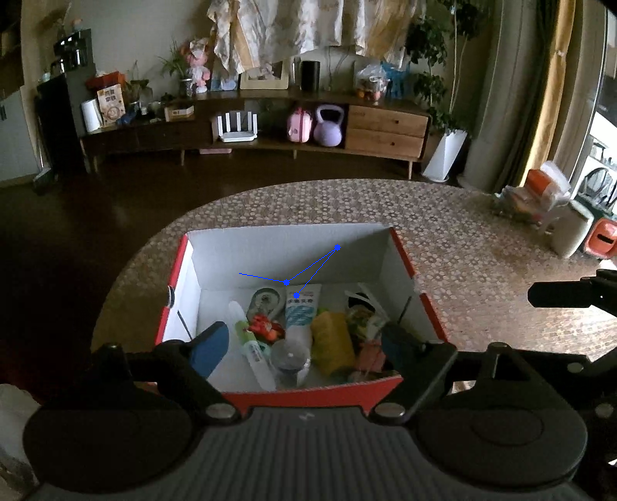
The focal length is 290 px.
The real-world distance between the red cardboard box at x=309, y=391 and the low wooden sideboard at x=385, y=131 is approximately 1711 millimetres.
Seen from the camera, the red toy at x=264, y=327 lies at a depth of 339 millimetres.
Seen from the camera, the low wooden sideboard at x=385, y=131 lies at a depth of 1598 millimetres.
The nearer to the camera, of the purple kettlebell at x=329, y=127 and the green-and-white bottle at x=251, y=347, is the green-and-white bottle.
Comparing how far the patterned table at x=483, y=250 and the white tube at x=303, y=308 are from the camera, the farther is the patterned table.
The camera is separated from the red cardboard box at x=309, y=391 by 212 millimetres.
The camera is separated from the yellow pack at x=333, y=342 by 322 millimetres.
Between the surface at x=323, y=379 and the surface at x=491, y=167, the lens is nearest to the surface at x=323, y=379.
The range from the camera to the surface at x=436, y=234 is 561 millimetres.
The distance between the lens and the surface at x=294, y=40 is 1394 millimetres.
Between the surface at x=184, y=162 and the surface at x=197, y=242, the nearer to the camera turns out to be the surface at x=197, y=242.
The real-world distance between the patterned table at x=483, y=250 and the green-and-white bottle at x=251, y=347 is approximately 501 millimetres.
